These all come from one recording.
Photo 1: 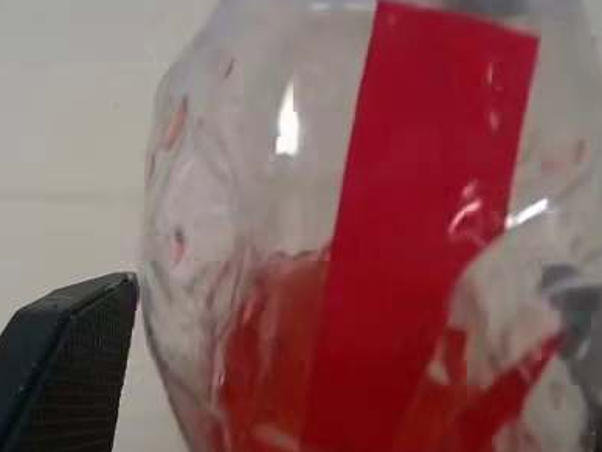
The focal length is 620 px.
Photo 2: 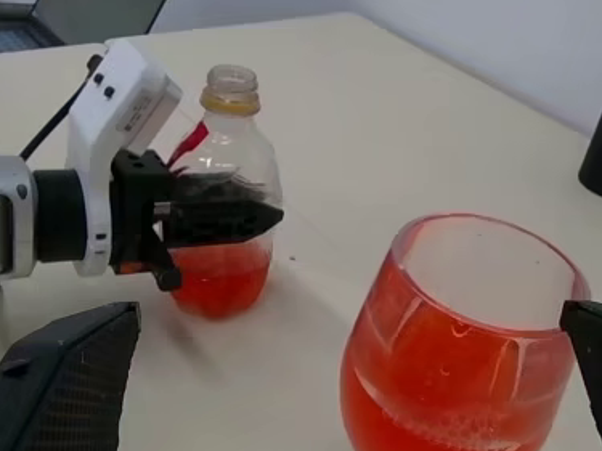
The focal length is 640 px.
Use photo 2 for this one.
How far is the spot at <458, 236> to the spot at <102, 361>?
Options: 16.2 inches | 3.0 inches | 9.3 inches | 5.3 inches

5.3 inches

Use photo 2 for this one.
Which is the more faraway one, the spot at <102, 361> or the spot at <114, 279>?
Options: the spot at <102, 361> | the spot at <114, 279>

the spot at <114, 279>

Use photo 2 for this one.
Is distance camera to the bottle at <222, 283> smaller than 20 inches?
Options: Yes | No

Yes

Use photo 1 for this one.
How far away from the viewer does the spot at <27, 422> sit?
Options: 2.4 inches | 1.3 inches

2.4 inches

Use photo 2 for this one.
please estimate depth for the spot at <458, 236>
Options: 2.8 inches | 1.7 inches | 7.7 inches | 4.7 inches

7.7 inches

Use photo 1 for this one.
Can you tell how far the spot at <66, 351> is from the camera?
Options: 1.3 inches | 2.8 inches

2.8 inches

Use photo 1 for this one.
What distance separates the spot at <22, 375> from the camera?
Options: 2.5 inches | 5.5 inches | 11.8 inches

2.5 inches

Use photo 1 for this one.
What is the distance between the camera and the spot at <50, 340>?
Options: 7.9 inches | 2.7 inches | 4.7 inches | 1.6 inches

2.7 inches

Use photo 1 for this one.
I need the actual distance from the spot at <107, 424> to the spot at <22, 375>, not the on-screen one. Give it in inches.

0.9 inches

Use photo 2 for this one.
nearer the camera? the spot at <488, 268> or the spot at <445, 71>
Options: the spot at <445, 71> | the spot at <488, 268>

the spot at <488, 268>

